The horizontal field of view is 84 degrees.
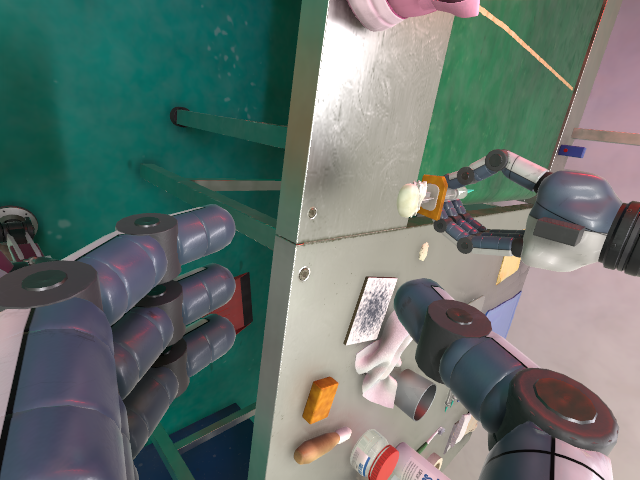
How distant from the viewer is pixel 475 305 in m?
0.881

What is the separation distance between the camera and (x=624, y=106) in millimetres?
1306

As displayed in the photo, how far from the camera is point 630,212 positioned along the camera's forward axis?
0.282 meters

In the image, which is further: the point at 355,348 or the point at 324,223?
the point at 355,348

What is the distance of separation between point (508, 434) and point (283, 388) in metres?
0.430

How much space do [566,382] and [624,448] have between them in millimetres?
1935

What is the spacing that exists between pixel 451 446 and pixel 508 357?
134.2 centimetres

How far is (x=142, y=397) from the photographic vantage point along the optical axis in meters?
0.102

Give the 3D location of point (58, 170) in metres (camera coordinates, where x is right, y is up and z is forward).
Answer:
(-0.650, 0.173, 0.882)

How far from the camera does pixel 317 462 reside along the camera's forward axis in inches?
23.65

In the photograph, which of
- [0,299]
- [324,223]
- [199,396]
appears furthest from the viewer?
[199,396]

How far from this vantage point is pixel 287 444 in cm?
51.8

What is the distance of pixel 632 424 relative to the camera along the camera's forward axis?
1391mm

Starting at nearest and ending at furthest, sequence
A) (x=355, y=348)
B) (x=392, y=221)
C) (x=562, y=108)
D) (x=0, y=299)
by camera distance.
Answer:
(x=0, y=299)
(x=392, y=221)
(x=355, y=348)
(x=562, y=108)

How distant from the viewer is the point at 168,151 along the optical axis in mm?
1051

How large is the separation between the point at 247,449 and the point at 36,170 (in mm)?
1182

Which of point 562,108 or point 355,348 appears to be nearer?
point 355,348

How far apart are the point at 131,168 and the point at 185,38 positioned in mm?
392

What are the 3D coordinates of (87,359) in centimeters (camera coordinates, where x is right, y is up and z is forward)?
(-3.6, -1.8, 5.5)

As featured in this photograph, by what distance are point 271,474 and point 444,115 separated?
594mm

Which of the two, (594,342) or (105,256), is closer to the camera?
(105,256)

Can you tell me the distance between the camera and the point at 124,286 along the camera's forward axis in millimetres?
81

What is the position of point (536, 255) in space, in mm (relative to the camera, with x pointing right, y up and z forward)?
(195, -14, 319)
